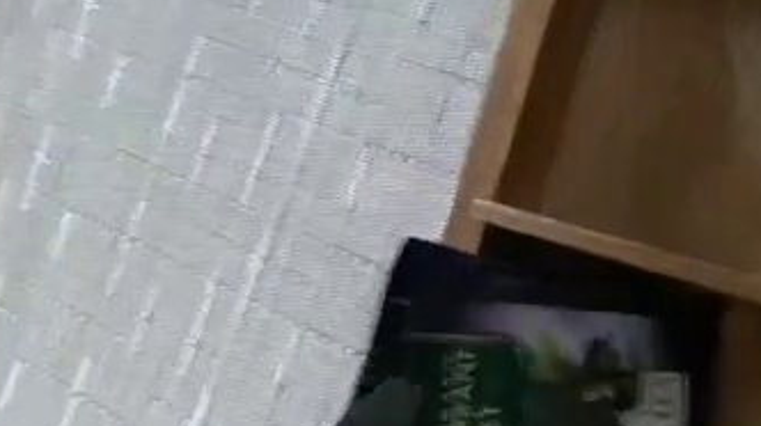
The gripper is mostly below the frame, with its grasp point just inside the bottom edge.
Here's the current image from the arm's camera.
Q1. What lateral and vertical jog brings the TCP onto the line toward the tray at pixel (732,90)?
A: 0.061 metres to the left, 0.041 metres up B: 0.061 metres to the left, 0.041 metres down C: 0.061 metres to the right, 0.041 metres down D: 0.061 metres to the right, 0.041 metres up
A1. D

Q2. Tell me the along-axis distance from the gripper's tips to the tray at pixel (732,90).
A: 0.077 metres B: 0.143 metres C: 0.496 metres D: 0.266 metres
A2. A

